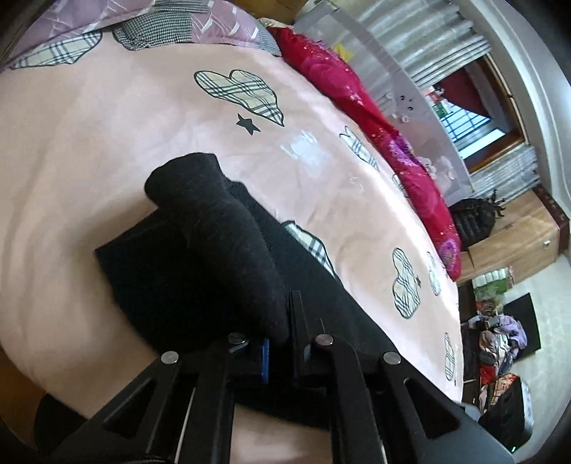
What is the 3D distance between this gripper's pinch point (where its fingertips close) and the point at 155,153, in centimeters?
20.0

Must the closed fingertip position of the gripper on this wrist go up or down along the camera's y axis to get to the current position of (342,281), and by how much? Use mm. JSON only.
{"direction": "down", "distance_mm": 28}

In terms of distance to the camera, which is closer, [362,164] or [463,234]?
[362,164]

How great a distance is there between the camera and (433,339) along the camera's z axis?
545 millimetres

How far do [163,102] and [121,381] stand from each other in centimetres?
32.4

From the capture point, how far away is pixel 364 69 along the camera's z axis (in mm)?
1201

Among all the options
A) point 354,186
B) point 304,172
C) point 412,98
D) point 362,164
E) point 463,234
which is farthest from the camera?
point 463,234

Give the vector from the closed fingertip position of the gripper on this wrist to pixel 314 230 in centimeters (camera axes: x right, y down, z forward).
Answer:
(5.2, -5.1, 20.6)

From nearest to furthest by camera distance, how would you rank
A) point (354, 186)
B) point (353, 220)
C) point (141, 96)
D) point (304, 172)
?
point (141, 96) → point (304, 172) → point (353, 220) → point (354, 186)

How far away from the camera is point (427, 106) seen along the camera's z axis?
117.7 cm

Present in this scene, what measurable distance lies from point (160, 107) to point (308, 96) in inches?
21.54

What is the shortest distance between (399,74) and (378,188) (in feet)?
4.267

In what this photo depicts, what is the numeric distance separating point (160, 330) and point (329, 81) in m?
0.957

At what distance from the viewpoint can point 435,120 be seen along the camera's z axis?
122.3 cm

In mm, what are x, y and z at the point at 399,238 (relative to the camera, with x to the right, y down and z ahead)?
(363, -5, 605)

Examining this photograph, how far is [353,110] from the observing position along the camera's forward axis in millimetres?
782

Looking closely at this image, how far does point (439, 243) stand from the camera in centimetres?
96.4

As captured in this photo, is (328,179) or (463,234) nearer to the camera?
(328,179)

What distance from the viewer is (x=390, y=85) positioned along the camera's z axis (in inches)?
47.61

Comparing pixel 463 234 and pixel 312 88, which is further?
pixel 463 234

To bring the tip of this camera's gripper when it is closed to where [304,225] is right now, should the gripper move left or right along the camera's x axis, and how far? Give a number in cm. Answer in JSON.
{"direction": "right", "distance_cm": 3.6}

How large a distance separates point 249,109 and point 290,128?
0.339ft

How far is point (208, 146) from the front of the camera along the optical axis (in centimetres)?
25.7

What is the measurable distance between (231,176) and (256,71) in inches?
16.52

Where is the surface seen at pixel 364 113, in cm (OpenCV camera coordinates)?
(36.1, -54.7, 78.5)

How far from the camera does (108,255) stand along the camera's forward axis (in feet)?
0.423

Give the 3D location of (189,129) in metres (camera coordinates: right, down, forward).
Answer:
(-0.119, -0.145, 0.245)
